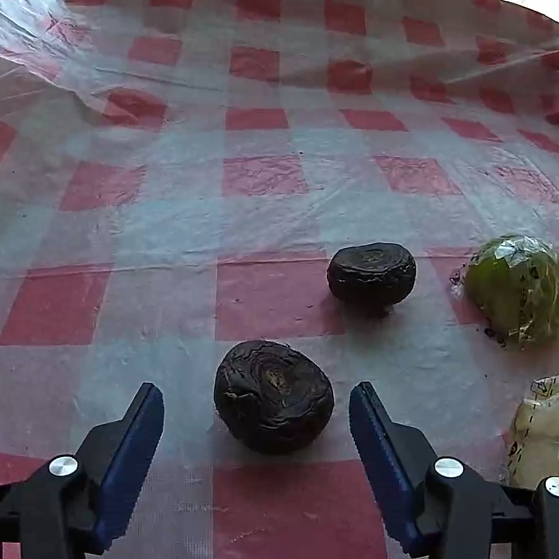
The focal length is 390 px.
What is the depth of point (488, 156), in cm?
29.2
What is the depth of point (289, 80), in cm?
38.7
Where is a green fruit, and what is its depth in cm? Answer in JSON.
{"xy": [518, 282], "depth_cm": 14.3}
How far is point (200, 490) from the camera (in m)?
0.121
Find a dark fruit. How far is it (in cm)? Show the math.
Pixel: (272, 395)
Opposite edges: (222, 360), (319, 433)
Apparent size = √((319 − 222)² + (433 − 360)²) = 121 px
Physical size ≈ 4.0 cm
Depth = focal length × physical size ÷ apparent size = 390 × 4.0 ÷ 121 = 12.9 cm
